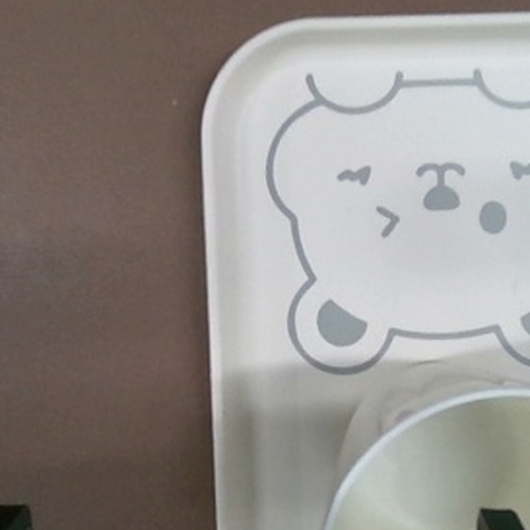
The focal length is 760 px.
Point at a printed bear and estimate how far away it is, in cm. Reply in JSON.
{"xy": [439, 197], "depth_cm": 22.8}
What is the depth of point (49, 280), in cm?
23.2
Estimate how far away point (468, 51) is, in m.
0.226
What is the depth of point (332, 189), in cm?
22.7
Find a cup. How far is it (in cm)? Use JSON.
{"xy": [443, 445], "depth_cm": 22.7}
